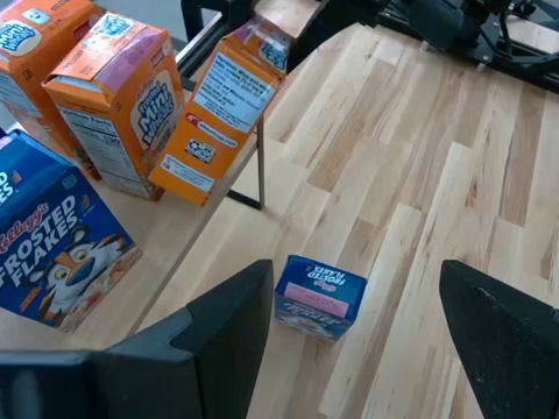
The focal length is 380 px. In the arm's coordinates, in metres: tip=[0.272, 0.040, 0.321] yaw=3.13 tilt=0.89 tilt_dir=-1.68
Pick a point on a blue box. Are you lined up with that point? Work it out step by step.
Blue box: at (47, 250)
Going straight down, the gripper lands at: (302, 393)
Offset right in the picture: about -0.153 m
Offset up in the picture: about 0.046 m
Picture right, in the arm's axes = (cos(yaw), sin(yaw)) = (cos(3.13), sin(3.13)) = (-1.000, 0.012)
Picture up, in the arm's axes = (-sin(yaw), cos(yaw)) = (-0.012, -1.000)
Move = offset right * picture right + offset up * picture up = -0.153 * (-1.000, 0.012) + 0.046 * (-0.012, -1.000) = (0.152, -0.048) m
New position = tip + move = (0.272, 0.040) + (0.152, -0.048) = (0.424, -0.008) m
Length of the move = sqrt(0.152^2 + (-0.048)^2) = 0.159 m
Lined up (within 0.02 m)? 0.159 >= 0.02, so no
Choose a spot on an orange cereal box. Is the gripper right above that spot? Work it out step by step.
Orange cereal box: at (13, 48)
Going straight down, the gripper lands at: (302, 393)
Offset right in the picture: about -0.185 m
Offset up in the picture: about 0.151 m
Picture right, in the arm's axes = (cos(yaw), sin(yaw)) = (cos(3.13), sin(3.13)) = (-1.000, 0.012)
Picture up, in the arm's axes = (-sin(yaw), cos(yaw)) = (-0.012, -1.000)
Move = offset right * picture right + offset up * picture up = -0.185 * (-1.000, 0.012) + 0.151 * (-0.012, -1.000) = (0.183, -0.153) m
New position = tip + move = (0.272, 0.040) + (0.183, -0.153) = (0.455, -0.113) m
Length of the move = sqrt(0.183^2 + (-0.153)^2) = 0.239 m
Lined up (within 0.02 m)? 0.239 >= 0.02, so no
